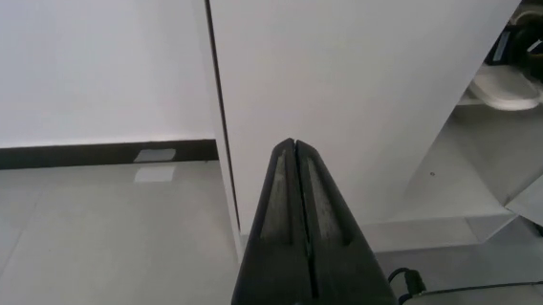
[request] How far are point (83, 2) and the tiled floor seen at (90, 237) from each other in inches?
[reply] ~15.5 inches
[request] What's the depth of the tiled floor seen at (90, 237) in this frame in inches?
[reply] ~22.2 inches
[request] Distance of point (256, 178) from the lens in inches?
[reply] ~14.9 inches
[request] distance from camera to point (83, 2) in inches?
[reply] ~17.5 inches
